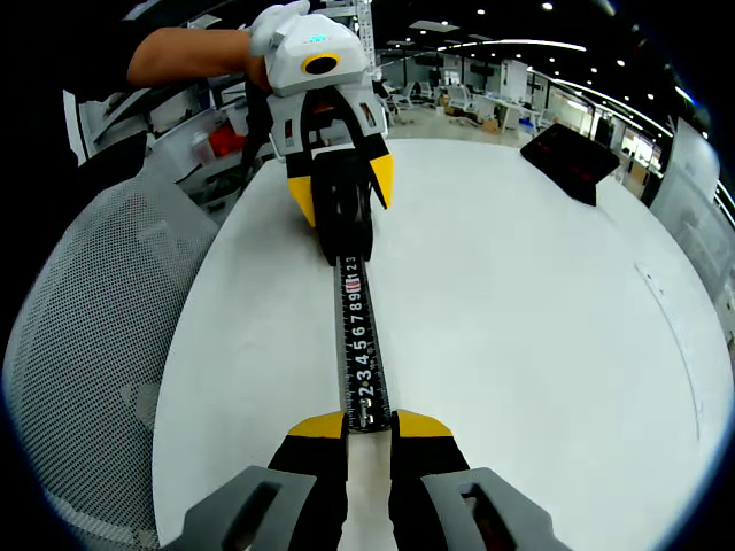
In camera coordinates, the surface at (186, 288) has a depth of 0.225 metres.
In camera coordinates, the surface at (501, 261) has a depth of 0.199 metres.
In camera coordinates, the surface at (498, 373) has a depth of 0.136 metres.
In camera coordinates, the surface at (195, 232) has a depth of 0.252 metres.
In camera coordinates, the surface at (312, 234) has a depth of 0.242 metres.
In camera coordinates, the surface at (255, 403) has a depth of 0.134 metres.
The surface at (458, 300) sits 0.175 metres from the camera.
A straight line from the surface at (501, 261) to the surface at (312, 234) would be 0.187 metres long.
